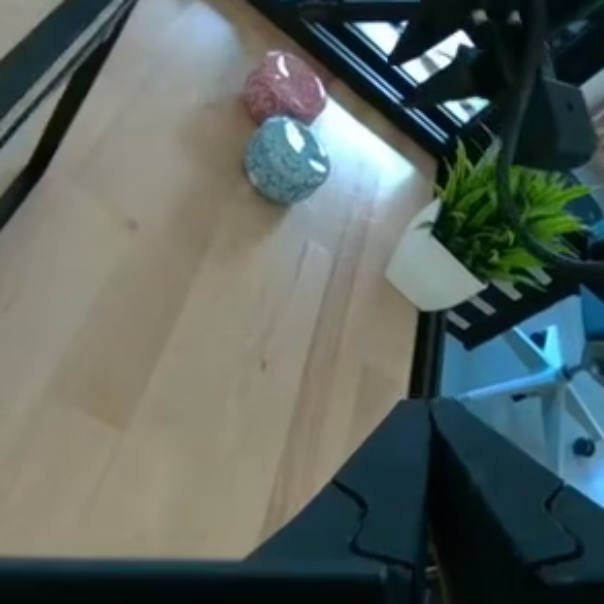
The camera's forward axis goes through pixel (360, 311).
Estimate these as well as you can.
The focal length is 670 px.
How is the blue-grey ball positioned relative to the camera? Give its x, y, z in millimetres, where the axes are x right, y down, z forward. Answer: (-54, -105, 488)
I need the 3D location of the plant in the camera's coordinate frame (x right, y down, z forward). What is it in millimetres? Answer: (82, -61, 498)
